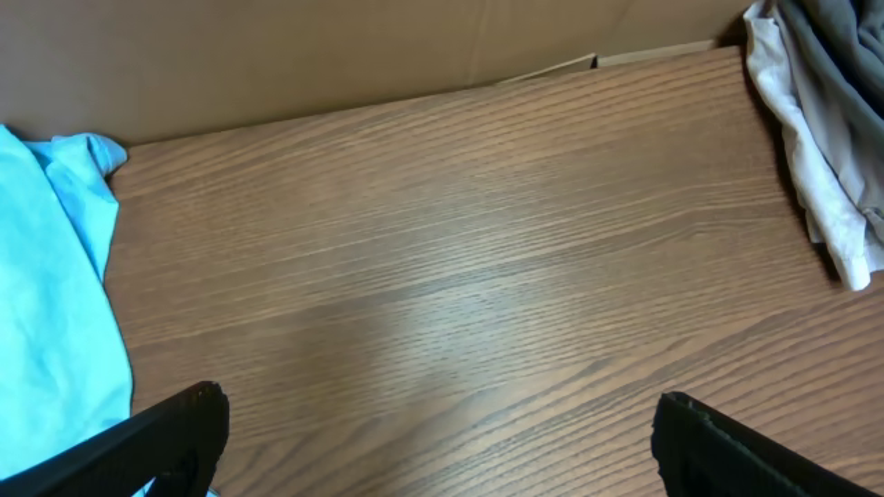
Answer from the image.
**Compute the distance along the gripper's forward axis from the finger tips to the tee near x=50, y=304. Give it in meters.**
0.196

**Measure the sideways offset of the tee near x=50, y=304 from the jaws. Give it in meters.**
left 0.281

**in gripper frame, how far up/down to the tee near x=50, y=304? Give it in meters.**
down 0.103

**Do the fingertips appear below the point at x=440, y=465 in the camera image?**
no

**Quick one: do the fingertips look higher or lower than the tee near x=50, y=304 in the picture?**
lower

